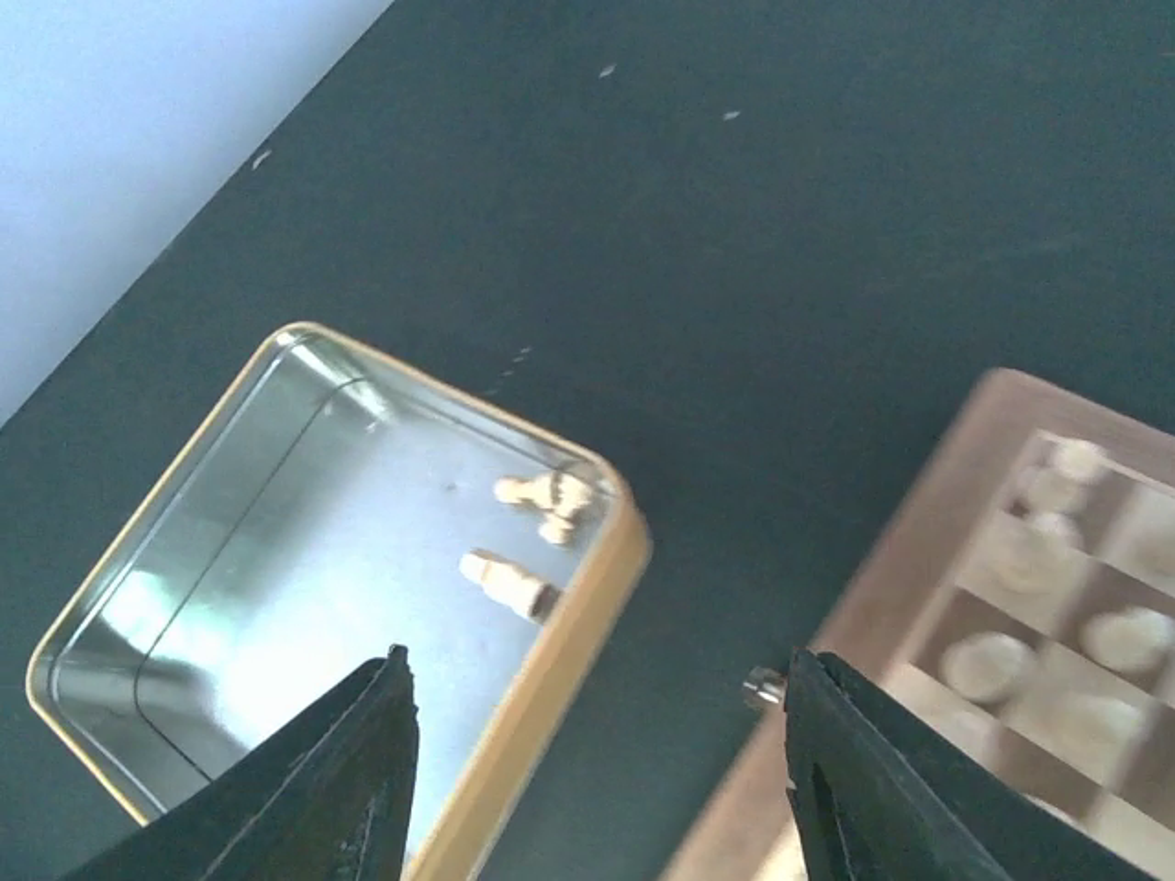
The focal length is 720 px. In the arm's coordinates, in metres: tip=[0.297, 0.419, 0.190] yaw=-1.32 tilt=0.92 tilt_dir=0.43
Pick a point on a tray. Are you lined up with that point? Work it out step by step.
Tray: at (300, 542)
Where the gripper would land, going straight down: (712, 753)
Offset right in the picture ~ -0.180 m
Offset up in the picture ~ 0.090 m
Picture right, in the arm's axes = (cos(yaw), sin(yaw)) = (cos(-1.32), sin(-1.32)) = (0.248, -0.969)
Picture up, in the arm's axes = (-sin(yaw), cos(yaw)) = (0.969, 0.248)
Move = offset right * picture right + offset up * picture up = -0.180 * (0.248, -0.969) + 0.090 * (0.969, 0.248) = (0.043, 0.197) m
Goal = tip + move = (0.297, 0.419) + (0.043, 0.197) = (0.340, 0.616) m
Length of the move = sqrt(0.043**2 + 0.197**2) = 0.202 m
Lined up (within 0.02 m)? 0.202 >= 0.02, so no
